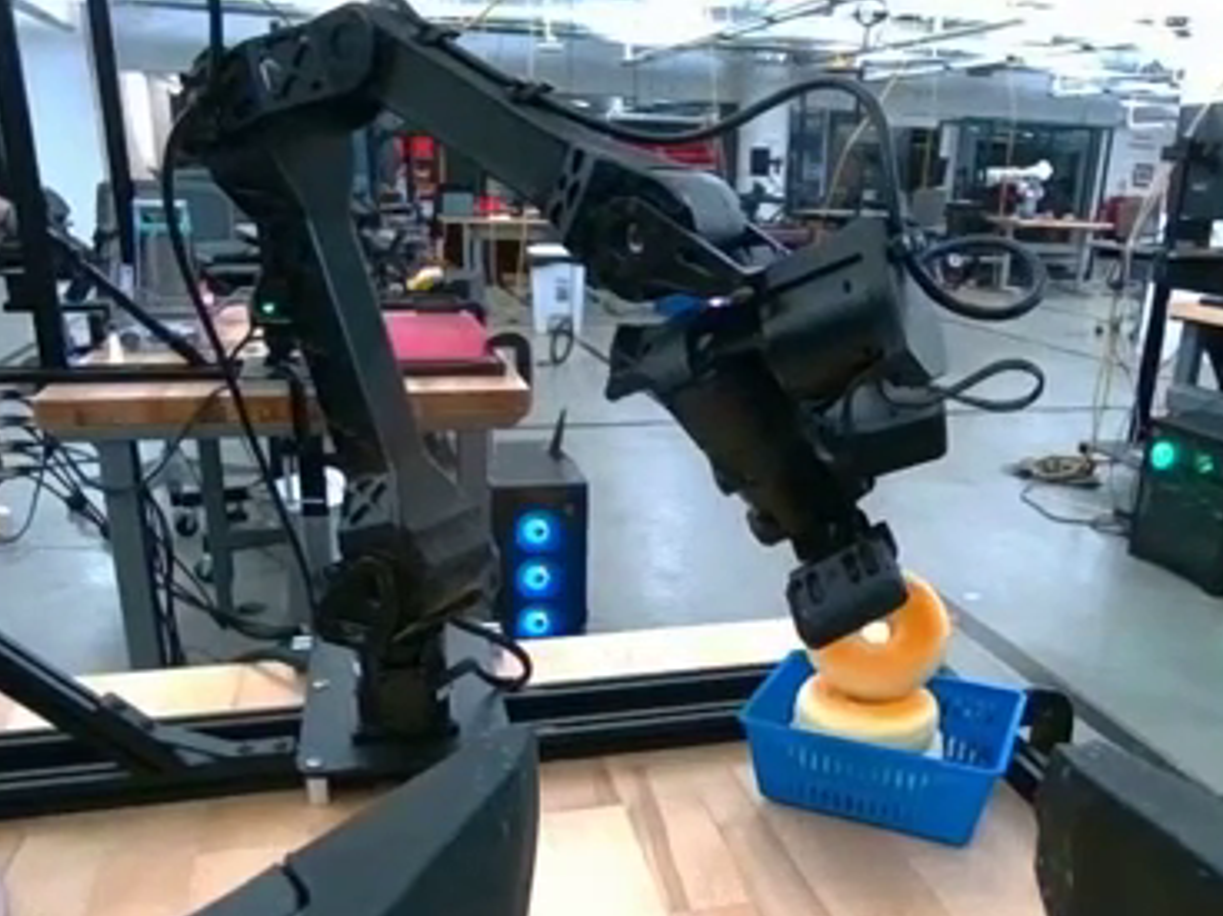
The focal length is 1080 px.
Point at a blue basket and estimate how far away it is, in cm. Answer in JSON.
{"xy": [858, 781], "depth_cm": 62.4}
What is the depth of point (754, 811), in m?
0.65
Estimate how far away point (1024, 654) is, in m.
2.93
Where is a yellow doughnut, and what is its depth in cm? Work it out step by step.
Pixel: (881, 664)
Opposite edges: (841, 690), (945, 608)
Size in pixels = sqrt((945 - 841)^2 + (690 - 608)^2) = 132 px
Real size: about 7.7 cm
Depth = focal length * real size / size in pixels = 1080 * 7.7 / 132 = 63.0 cm
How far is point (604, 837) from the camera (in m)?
0.61
